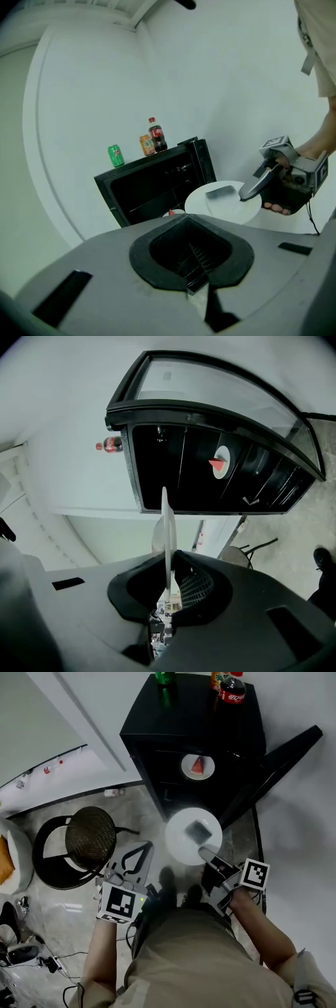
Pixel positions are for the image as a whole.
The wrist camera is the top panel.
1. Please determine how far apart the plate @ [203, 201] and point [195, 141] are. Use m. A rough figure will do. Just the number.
0.25
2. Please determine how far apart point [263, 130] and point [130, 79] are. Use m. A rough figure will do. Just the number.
1.05
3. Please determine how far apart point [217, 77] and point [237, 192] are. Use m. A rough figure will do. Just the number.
0.74
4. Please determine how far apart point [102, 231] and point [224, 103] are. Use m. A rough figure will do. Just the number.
1.12
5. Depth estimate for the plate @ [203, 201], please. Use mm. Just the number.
197
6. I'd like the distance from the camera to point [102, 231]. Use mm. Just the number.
544
